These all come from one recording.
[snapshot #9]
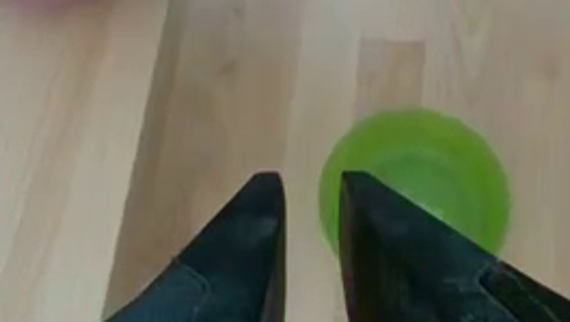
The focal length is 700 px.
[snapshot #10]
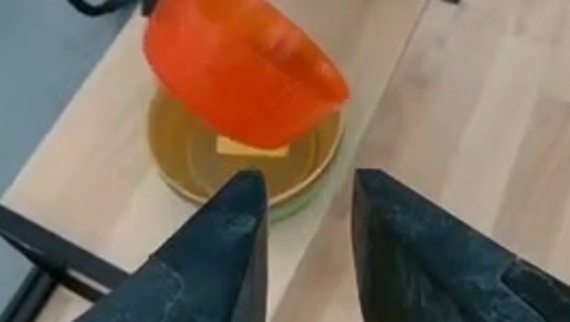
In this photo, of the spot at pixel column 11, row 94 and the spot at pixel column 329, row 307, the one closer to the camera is the spot at pixel column 329, row 307.
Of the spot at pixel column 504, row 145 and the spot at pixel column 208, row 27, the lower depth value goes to the spot at pixel column 208, row 27.
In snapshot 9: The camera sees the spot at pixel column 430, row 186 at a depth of 488 millimeters.
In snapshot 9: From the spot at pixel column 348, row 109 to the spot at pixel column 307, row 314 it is 147 millimeters.
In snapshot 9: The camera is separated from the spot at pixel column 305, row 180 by 504 millimeters.
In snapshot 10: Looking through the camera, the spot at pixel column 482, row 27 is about 660 millimeters away.
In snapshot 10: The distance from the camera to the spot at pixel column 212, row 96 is 357 millimeters.
